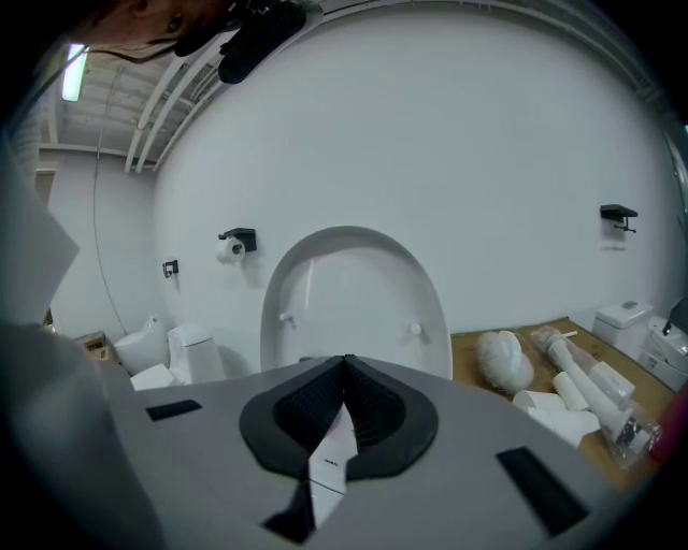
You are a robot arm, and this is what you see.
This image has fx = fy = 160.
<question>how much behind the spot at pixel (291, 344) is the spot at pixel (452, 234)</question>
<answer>4.0 inches</answer>
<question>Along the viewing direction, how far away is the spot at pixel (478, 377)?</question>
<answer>10.2 inches</answer>
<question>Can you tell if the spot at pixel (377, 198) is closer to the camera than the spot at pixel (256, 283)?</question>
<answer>Yes</answer>
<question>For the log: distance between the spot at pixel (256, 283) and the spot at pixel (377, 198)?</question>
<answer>24.8 inches</answer>
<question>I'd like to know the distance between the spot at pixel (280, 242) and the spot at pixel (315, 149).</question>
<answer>15.4 inches</answer>
